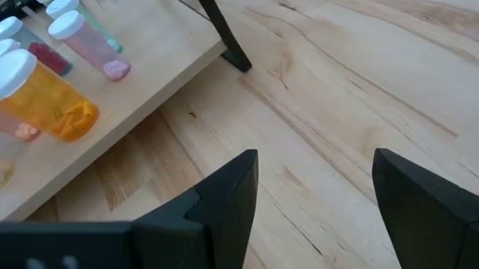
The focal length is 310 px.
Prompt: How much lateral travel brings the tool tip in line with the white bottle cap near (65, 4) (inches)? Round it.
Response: 8 inches to the left

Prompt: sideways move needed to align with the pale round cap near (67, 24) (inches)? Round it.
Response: 7 inches to the left

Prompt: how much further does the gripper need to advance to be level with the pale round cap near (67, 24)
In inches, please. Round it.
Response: Approx. 6 inches

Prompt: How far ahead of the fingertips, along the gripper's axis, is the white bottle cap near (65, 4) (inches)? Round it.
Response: Approx. 7 inches

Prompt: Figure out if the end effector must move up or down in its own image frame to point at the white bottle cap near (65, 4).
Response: Up

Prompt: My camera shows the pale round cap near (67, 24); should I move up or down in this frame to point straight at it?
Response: Up

